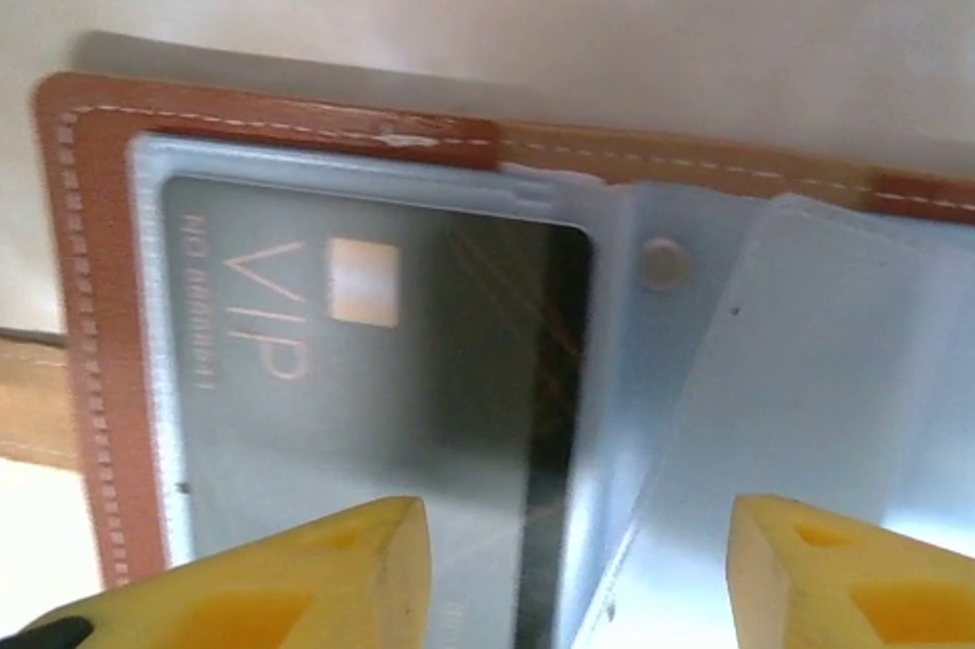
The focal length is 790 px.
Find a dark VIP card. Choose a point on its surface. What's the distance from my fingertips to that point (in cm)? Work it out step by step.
Where the fingertips would meet: pixel (580, 534), depth ≈ 9.3 cm
Dark VIP card: pixel (370, 348), depth ≈ 10.3 cm
Forward = object depth - fingertip depth = 10.3 - 9.3 = 1.0 cm
Right of the fingertips ≈ -2.7 cm
Down from the fingertips ≈ -2.1 cm
Straight-line distance = √(forward² + right² + down²) = √(1.0² + (-2.7)² + (-2.1)²) = 3.6 cm
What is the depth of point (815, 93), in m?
0.092
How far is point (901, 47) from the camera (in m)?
0.090
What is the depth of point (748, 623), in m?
0.085
